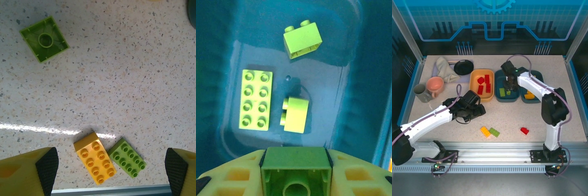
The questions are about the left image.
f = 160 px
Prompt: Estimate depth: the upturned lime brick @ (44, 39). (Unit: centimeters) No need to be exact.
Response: Roughly 15cm from the viewpoint.

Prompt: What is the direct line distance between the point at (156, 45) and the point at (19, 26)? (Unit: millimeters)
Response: Somewhere around 162mm.

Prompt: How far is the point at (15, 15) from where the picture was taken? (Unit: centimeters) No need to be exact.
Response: 16cm or so.

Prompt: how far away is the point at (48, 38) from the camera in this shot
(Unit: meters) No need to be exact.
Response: Depth: 0.15m.

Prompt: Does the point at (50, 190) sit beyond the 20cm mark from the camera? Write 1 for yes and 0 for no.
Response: 0

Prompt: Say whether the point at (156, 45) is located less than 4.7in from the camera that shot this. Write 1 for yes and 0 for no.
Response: 0

